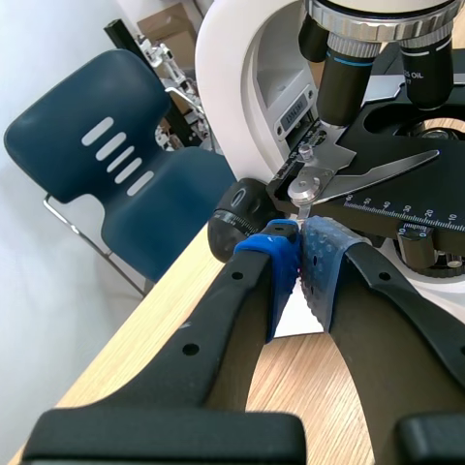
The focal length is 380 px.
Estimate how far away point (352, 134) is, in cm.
22.1
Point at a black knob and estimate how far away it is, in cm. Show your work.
Pixel: (415, 237)
Endpoints: (400, 248), (432, 242)
Size in pixels = sqrt((432 - 400)^2 + (248 - 242)^2) = 33 px
Physical size ≈ 1.4 cm
Distance from the camera = focal length * physical size / size in pixels = 380 * 1.4 / 33 = 16.1 cm
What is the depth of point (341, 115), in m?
0.18
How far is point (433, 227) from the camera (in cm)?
16.1
